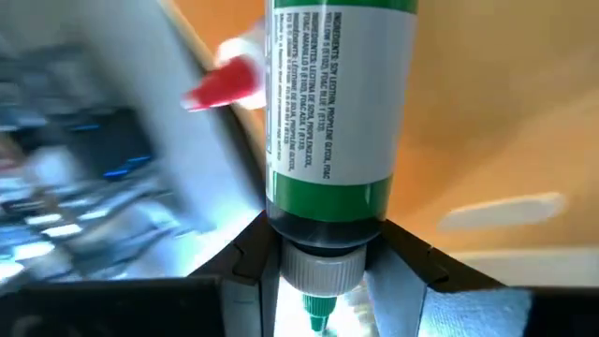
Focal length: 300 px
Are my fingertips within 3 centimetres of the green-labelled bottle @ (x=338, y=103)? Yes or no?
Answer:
no
